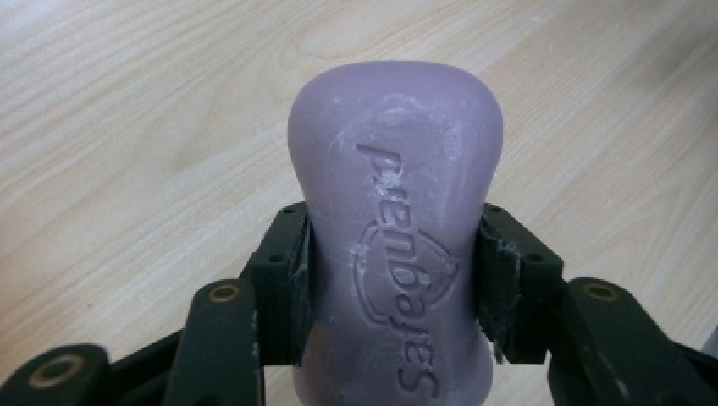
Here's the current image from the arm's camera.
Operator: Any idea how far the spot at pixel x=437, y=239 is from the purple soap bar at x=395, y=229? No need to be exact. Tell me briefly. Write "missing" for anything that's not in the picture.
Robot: roughly 8 mm
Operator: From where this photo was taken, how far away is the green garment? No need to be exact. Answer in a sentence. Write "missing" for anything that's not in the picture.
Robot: missing
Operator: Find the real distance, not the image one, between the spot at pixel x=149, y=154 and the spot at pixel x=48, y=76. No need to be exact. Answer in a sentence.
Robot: My estimate is 61 mm.
